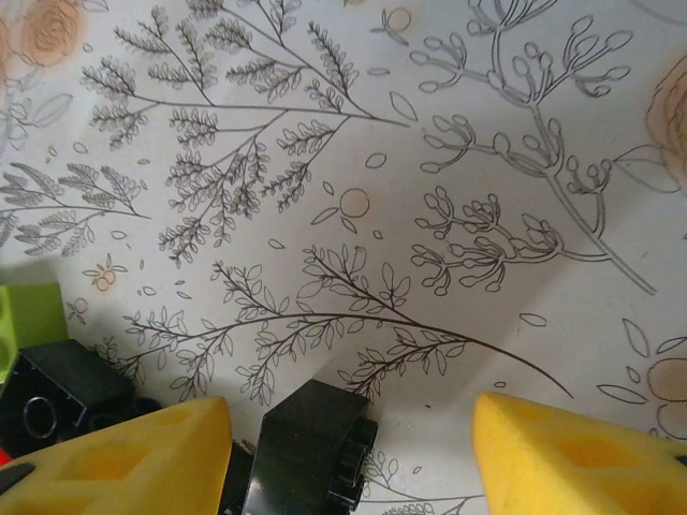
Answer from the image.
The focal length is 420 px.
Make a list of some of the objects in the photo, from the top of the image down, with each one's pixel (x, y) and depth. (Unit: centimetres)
1. green toy brick: [30, 314]; 14.5 cm
2. black toy brick: [50, 391]; 12.6 cm
3. black toy brick: [313, 445]; 9.4 cm

